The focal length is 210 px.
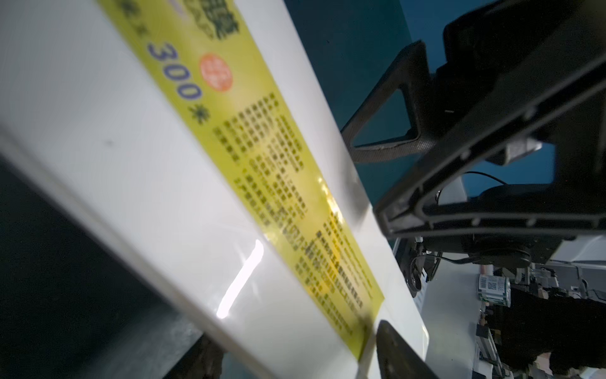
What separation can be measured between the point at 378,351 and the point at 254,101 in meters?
0.099

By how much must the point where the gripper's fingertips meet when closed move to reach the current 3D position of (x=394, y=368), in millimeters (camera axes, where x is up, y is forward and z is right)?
(-2, -23, 33)

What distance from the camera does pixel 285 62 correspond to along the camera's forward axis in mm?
69

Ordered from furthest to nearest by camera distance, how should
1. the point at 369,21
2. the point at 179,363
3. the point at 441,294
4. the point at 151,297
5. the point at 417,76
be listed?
the point at 441,294, the point at 369,21, the point at 417,76, the point at 151,297, the point at 179,363

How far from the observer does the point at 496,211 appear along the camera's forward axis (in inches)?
2.83

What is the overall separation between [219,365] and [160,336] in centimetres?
5.2

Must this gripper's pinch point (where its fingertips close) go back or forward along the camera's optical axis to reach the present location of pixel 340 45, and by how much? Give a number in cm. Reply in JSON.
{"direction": "forward", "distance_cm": 13.7}

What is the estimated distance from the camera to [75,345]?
0.093 m

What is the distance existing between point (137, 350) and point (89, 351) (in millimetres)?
19

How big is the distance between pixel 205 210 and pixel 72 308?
0.097 meters

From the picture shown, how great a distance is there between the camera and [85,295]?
96 millimetres

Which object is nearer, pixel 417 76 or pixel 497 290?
pixel 417 76

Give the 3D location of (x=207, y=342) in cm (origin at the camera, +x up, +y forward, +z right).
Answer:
(-4.8, 7.8, -3.4)

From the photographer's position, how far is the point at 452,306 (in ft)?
1.472

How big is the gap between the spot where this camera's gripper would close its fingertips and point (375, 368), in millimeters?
50

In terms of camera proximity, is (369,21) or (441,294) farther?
(441,294)

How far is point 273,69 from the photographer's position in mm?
66

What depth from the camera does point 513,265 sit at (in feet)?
0.834

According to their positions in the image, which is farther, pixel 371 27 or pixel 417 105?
pixel 371 27

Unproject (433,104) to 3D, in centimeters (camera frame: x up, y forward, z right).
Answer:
(6.3, 14.4, 9.1)

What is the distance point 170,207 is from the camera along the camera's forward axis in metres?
0.048

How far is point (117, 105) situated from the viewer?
0.143 feet

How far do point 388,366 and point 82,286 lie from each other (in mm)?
134

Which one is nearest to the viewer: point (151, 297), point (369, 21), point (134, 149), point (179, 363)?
point (134, 149)

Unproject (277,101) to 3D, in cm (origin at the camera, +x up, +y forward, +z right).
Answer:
(3.0, 6.6, -0.7)

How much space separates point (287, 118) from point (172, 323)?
120mm

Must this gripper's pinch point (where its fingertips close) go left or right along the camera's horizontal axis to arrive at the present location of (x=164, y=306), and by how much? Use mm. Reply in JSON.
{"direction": "left", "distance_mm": 74}
